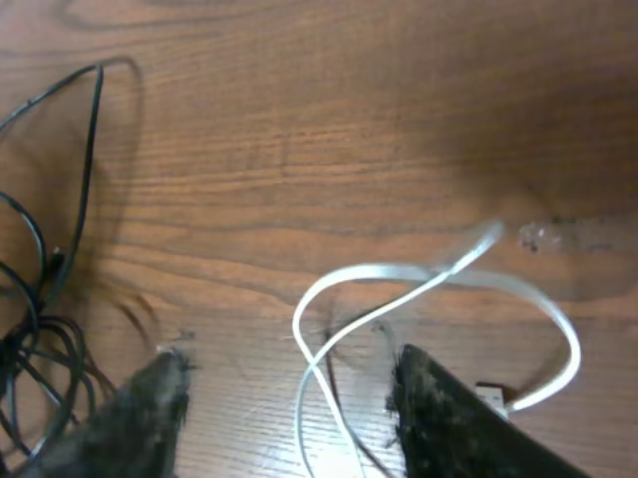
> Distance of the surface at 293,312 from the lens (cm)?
25.2
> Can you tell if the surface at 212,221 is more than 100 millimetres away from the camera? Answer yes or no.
Yes.
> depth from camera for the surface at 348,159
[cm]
25.1
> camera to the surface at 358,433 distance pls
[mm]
232
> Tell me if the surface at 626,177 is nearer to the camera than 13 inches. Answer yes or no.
Yes.
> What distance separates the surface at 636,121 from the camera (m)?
0.209
